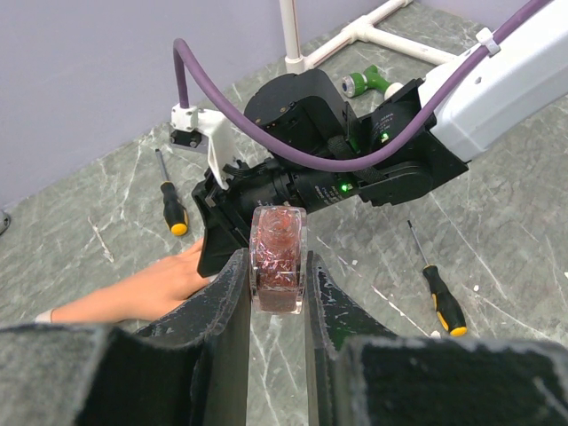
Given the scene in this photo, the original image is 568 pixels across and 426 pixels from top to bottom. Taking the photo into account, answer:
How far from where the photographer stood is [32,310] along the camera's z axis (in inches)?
19.64

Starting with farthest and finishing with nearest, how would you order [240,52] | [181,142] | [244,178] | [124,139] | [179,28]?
[240,52]
[124,139]
[179,28]
[244,178]
[181,142]

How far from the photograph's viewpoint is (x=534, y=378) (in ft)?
0.12

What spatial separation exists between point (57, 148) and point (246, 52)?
0.38m

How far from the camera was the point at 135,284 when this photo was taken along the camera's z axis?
457 millimetres

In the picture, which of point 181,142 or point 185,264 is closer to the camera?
point 181,142

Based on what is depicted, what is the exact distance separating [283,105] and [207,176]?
0.12 metres

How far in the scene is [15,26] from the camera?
50.8 cm

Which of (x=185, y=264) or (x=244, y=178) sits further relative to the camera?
(x=185, y=264)

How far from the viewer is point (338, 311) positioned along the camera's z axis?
94 millimetres

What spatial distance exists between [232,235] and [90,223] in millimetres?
317

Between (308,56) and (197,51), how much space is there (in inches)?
8.16

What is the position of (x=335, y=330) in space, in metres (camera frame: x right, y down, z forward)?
(0.011, 0.026, 0.083)

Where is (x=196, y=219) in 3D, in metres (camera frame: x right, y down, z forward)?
(-0.125, 0.010, 0.555)

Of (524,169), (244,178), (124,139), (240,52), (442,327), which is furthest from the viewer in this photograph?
(240,52)

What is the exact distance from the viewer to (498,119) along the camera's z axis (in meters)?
0.26

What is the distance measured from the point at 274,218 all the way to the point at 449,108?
0.19 metres

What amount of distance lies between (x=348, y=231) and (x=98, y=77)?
45.2 cm

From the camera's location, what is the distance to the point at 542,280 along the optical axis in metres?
0.42

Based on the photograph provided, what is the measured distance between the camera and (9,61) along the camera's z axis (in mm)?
525

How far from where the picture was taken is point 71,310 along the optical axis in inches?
17.31

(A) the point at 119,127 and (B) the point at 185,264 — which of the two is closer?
(B) the point at 185,264

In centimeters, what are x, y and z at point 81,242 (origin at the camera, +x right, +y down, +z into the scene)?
(-29.0, 4.3, 55.8)
